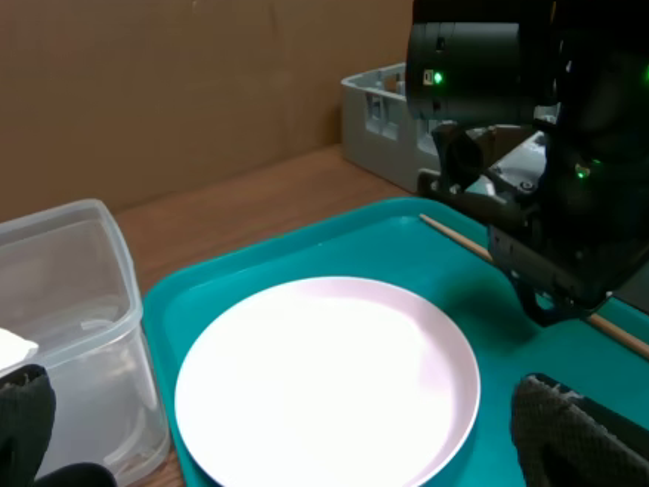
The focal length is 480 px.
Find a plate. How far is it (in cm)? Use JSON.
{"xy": [328, 385], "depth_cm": 30.9}
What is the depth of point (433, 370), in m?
0.307
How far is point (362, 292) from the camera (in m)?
0.373
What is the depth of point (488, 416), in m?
0.278
